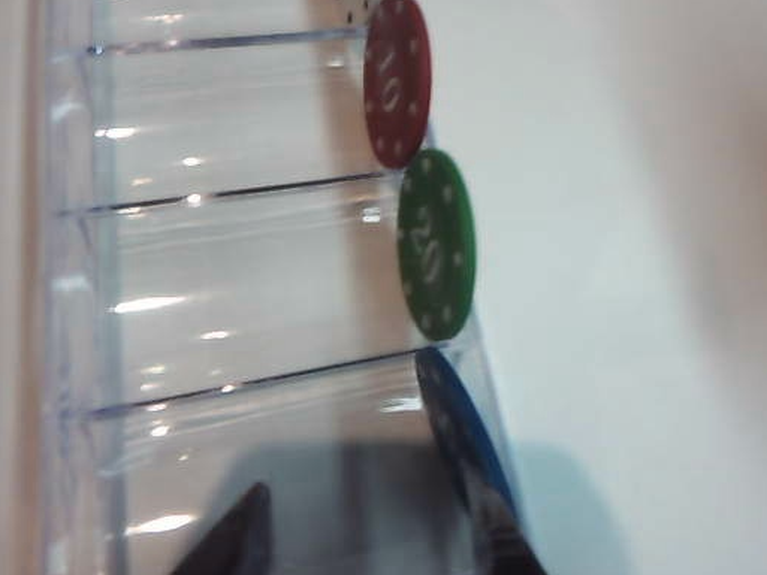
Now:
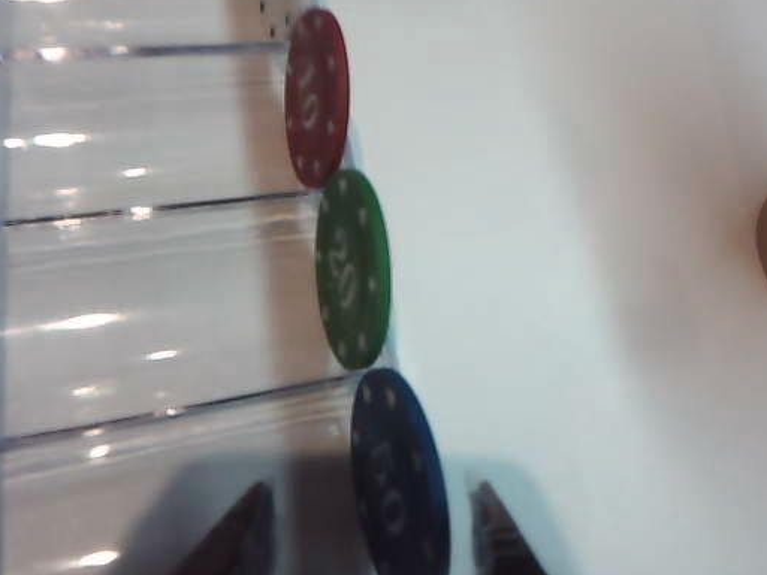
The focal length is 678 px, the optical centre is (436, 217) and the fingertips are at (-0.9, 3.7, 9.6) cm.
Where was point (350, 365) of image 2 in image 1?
[433, 336]
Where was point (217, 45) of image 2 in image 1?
[297, 33]
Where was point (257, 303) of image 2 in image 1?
[343, 280]
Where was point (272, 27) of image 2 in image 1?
[350, 13]
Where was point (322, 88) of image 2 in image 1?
[402, 72]
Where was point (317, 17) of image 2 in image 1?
[398, 1]
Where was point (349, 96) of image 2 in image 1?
[431, 78]
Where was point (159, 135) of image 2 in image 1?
[247, 122]
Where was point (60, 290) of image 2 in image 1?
[166, 268]
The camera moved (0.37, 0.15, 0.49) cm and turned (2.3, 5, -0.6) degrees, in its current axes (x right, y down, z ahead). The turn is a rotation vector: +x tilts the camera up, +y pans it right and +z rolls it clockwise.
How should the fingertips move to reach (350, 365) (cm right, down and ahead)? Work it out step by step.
Same point in image 1: (433, 336)
Lens distortion: small
Without the rotation = (433, 336) rotated by (-2.3, -5, 0.6) degrees = (372, 365)
Parallax in x = 372 - 350 = 22 px
Pixels from centre = 372 - 436 = -64 px
Depth = (focal length * move right - pixels from centre * move ahead) / parallax = (678 * 0.37 - (-64) * 0.49) / 22 = (250.86 - (-31.36)) / 22 = 282.22 / 22 = 12.8 cm
Right of the camera = (x - centre x) * depth / focal length = (350 - 436) * 12.8 / 678 = -1.6 cm
Down from the camera = (y - centre y) * depth / focal length = (365 - 217) * 12.8 / 678 = 2.8 cm
From the fingertips = (right, down, depth) - fingertips = (-1.6, 2.8, 12.8) - (-0.9, 3.7, 9.6) = (-0.7, -0.9, 3.2) cm
Would closing now pinch that exact spot? no
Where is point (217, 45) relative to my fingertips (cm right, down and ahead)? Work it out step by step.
Same point in image 1: (297, 33)
Lens distortion: small
Without the rotation = (297, 33) rotated by (-2.3, -5, 0.6) degrees = (238, 56)
Parallax in x = 238 - 217 = 21 px
Pixels from centre = 238 - 436 = -198 px
Depth = (focal length * move right - pixels from centre * move ahead) / parallax = (678 * 0.37 - (-198) * 0.49) / 21 = (250.86 - (-97.02)) / 21 = 347.88 / 21 = 16.6 cm
Right of the camera = (x - centre x) * depth / focal length = (217 - 436) * 16.6 / 678 = -5.4 cm
Down from the camera = (y - centre y) * depth / focal length = (45 - 217) * 16.6 / 678 = -4.2 cm
From the fingertips = (right, down, depth) - fingertips = (-5.4, -4.2, 16.6) - (-0.9, 3.7, 9.6) = (-4.5, -7.9, 7.0) cm
Would closing now pinch that exact spot? no
